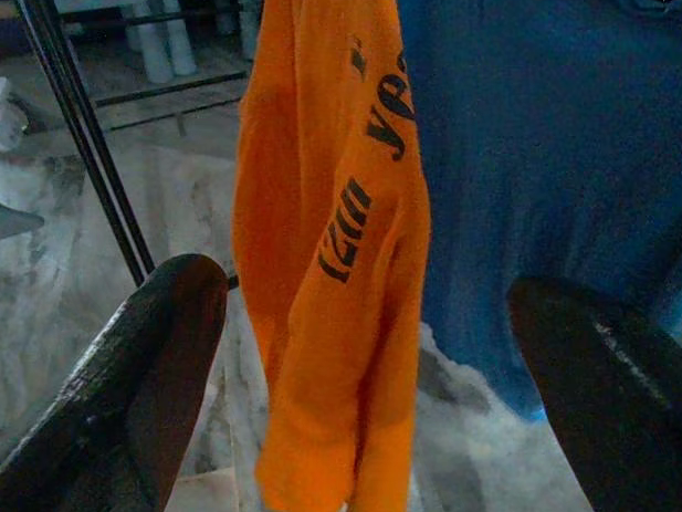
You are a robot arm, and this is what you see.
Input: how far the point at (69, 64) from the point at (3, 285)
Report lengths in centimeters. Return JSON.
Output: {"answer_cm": 48.7}
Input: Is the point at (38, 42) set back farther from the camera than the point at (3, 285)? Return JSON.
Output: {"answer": false}
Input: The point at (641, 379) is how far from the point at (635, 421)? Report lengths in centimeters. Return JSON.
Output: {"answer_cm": 0.6}
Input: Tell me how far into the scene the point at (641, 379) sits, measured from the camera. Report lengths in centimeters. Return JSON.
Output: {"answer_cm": 6.2}
